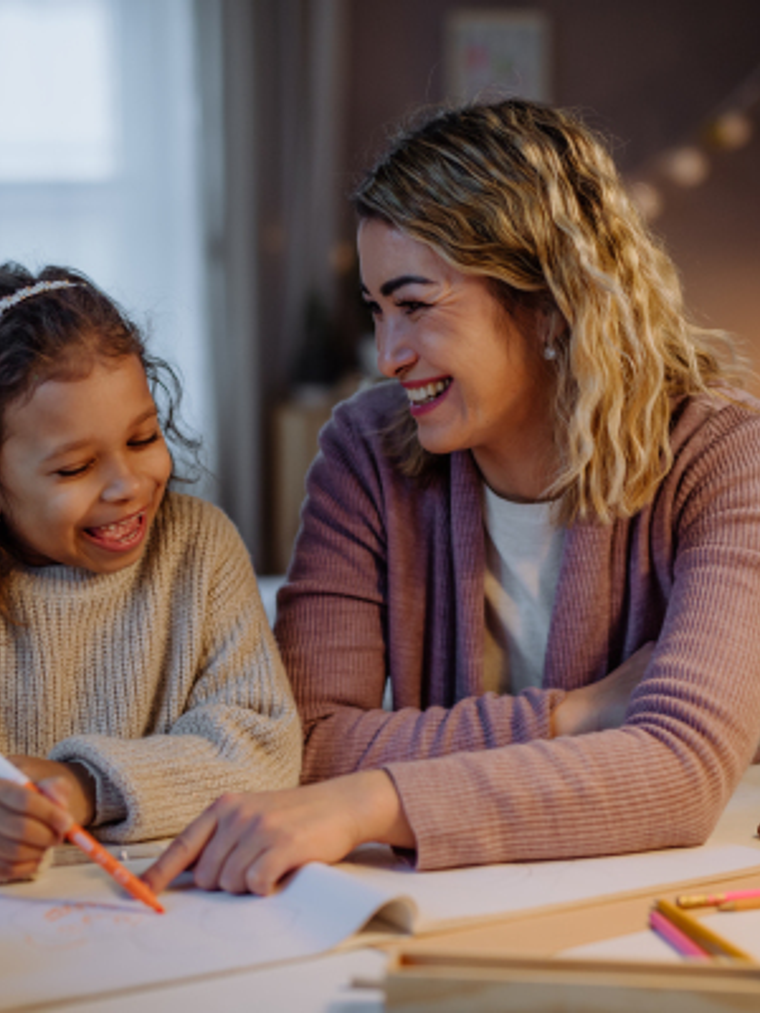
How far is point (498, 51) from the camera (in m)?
4.449
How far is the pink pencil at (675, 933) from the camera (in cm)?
84.3
